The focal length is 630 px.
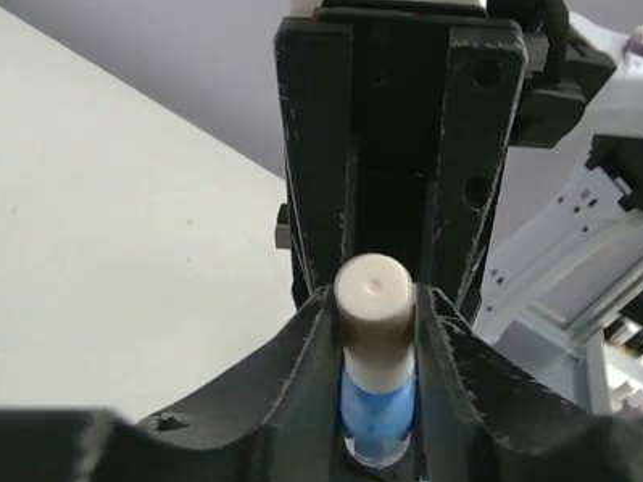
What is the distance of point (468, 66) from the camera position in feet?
0.56

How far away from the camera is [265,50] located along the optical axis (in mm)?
835

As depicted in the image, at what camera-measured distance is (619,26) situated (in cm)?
68.9

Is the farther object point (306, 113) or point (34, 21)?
point (34, 21)

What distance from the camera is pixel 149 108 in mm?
849

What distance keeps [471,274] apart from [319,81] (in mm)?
71

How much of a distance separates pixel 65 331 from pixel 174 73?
1.442 ft

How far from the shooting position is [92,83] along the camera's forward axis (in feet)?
2.74

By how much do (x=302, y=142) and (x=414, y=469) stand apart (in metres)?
0.53

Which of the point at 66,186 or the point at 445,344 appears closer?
the point at 445,344

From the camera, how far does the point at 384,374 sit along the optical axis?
148 millimetres

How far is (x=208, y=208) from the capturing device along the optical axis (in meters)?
0.77

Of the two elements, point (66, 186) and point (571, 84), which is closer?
point (571, 84)

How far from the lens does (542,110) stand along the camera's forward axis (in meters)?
0.29

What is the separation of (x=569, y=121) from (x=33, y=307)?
0.48m

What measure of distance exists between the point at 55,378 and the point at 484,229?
464 mm

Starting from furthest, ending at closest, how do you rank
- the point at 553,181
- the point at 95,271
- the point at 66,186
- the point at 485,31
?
the point at 553,181 → the point at 66,186 → the point at 95,271 → the point at 485,31

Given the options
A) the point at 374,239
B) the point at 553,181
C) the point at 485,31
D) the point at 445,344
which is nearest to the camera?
the point at 445,344

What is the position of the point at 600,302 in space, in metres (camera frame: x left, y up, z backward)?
(-0.396, -0.087, -0.866)

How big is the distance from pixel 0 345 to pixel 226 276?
0.759 ft

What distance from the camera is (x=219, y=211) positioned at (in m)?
0.77

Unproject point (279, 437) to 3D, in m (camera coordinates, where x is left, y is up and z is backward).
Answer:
(0.005, -0.022, -0.073)

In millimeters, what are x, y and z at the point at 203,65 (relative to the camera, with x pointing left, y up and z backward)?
(158, 239, -872)
